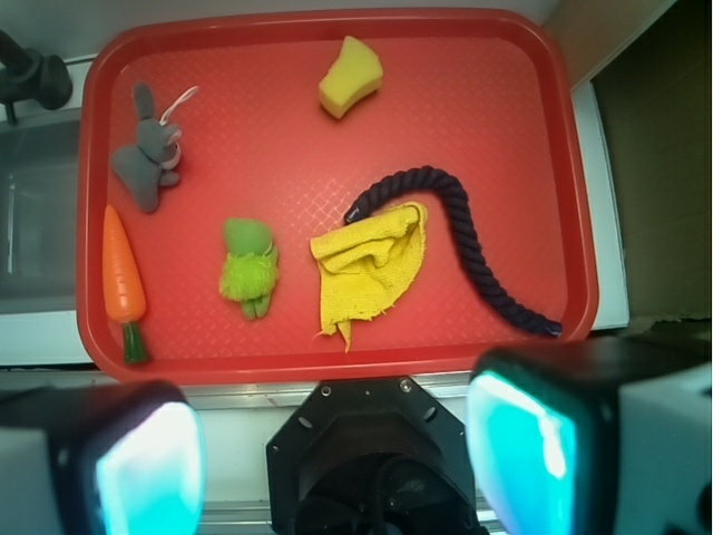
point column 330, row 52 observed depth (centimetres): 29.8
